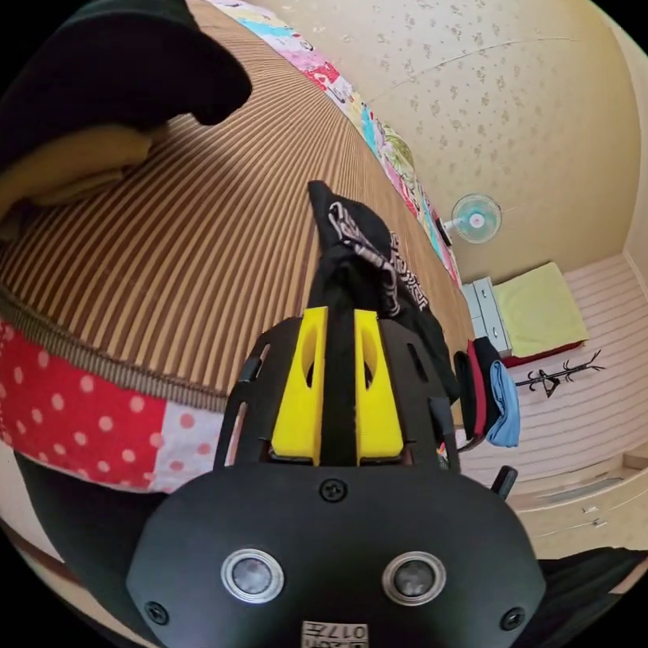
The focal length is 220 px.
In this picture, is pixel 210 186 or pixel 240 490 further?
pixel 210 186

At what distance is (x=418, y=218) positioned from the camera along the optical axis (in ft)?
3.333

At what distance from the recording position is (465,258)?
2121 mm

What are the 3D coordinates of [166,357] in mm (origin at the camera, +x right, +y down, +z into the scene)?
(-99, 22, 122)

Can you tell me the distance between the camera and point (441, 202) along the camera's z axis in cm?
162.7

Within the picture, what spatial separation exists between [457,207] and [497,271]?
1331 millimetres

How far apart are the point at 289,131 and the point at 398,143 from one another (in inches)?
49.64

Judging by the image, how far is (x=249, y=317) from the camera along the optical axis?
17.7cm

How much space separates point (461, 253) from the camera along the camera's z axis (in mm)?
2057

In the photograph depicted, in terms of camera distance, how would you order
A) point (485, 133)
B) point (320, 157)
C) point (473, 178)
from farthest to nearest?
point (473, 178)
point (485, 133)
point (320, 157)

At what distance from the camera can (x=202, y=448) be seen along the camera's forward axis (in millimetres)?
129

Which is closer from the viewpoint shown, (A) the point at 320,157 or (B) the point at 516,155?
(A) the point at 320,157

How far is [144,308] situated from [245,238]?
11.1 cm

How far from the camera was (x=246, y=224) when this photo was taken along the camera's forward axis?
0.649ft

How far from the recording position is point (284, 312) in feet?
0.688

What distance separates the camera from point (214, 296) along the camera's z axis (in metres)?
0.158

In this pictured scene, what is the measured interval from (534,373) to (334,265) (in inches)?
115.65

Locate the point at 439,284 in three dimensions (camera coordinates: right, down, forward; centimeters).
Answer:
(51.3, -17.2, 90.6)

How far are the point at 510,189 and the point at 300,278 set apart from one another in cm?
227.5

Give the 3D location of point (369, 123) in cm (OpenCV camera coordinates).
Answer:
(23.7, -115.0, 96.0)

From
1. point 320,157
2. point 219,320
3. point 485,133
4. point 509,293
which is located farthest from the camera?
point 509,293

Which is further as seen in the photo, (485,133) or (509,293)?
(509,293)
